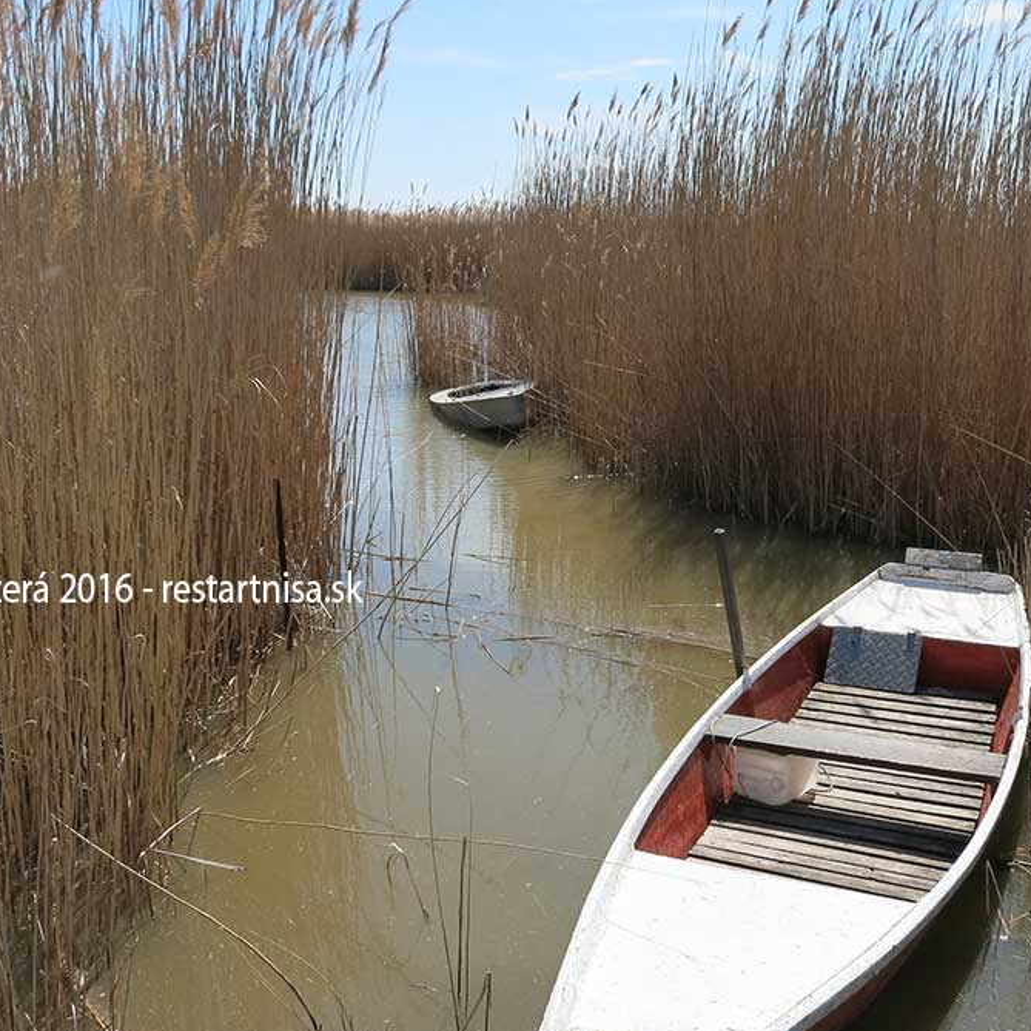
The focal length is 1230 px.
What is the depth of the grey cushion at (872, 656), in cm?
392.2
